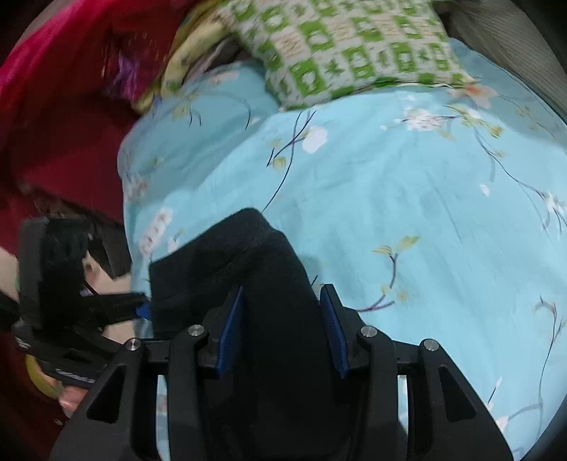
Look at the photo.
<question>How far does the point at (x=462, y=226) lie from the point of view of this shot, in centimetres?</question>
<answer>12.5 cm</answer>
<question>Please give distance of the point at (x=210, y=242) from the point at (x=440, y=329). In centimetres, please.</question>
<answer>16.8 cm</answer>
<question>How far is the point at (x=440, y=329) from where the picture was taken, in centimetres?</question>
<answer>10.3 cm</answer>
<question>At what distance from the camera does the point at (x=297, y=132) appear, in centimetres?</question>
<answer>21.8 cm</answer>
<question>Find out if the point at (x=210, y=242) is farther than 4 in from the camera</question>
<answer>yes</answer>
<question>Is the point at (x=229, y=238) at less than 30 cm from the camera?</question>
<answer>yes</answer>
